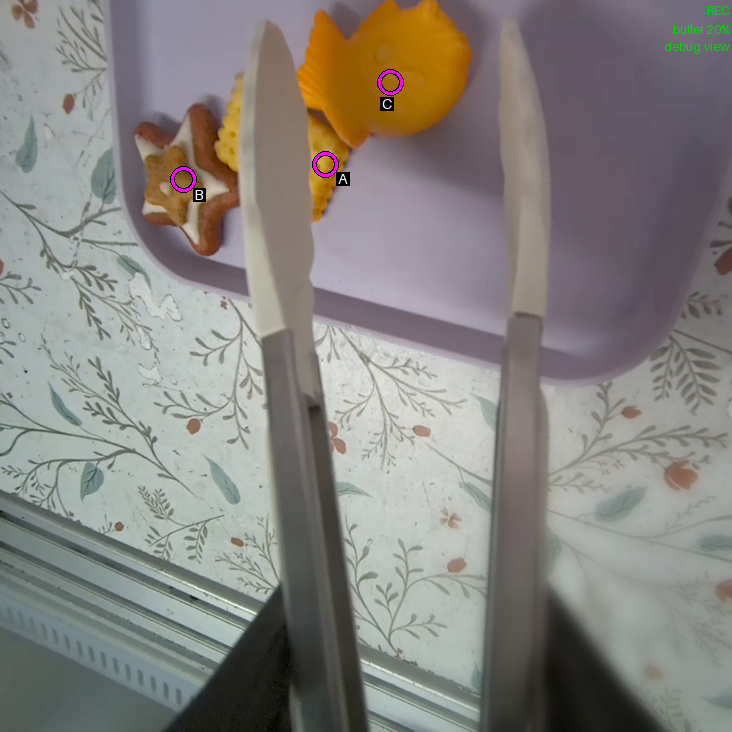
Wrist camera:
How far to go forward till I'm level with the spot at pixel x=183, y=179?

10.7 centimetres

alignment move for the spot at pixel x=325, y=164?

Left by 3.4 centimetres, up by 8.1 centimetres

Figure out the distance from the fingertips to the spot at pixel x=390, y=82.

13.6 centimetres

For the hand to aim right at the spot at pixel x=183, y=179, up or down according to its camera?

Up

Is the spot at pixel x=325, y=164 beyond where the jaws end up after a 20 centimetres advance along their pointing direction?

No

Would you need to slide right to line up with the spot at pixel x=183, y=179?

No

